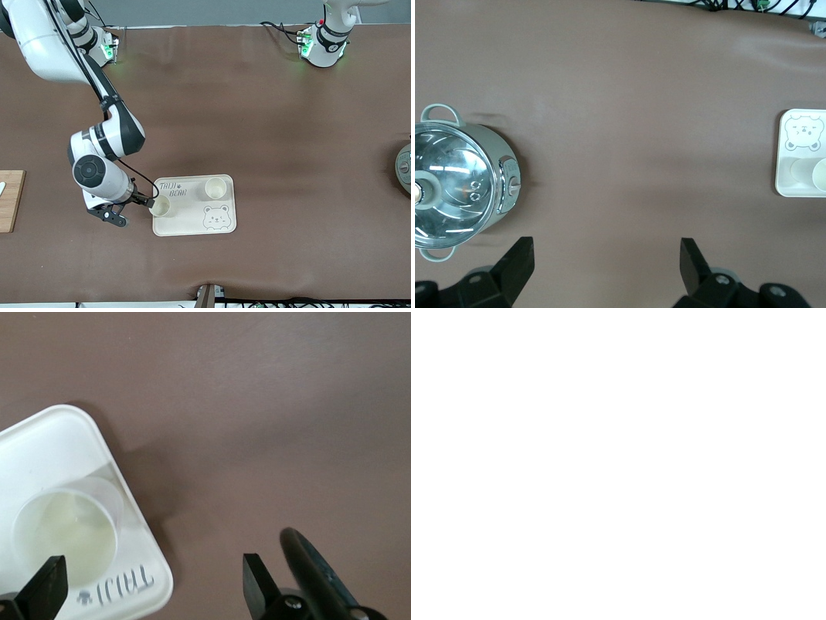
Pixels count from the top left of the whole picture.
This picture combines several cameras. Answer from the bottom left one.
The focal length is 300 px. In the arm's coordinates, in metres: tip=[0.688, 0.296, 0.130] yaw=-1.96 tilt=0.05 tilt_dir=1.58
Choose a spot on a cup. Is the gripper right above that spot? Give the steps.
Cup: pixel (67, 533)
Spot straight below the gripper: (167, 493)
Error right in the picture ≈ -0.098 m
Error up in the picture ≈ -0.039 m
Picture right, in the arm's axes = (cos(yaw), sin(yaw)) = (cos(-1.96), sin(-1.96)) = (-0.379, -0.925)
Picture up, in the arm's axes = (-sin(yaw), cos(yaw)) = (0.925, -0.379)
Move = error right * picture right + error up * picture up = -0.098 * (-0.379, -0.925) + (-0.039) * (0.925, -0.379) = (0.001, 0.105) m
New position = tip + move = (0.688, 0.296) + (0.001, 0.105) = (0.689, 0.401) m
Distance to move = sqrt(0.001^2 + 0.105^2) = 0.105 m
Lined up (within 0.02 m)? 0.105 >= 0.02, so no
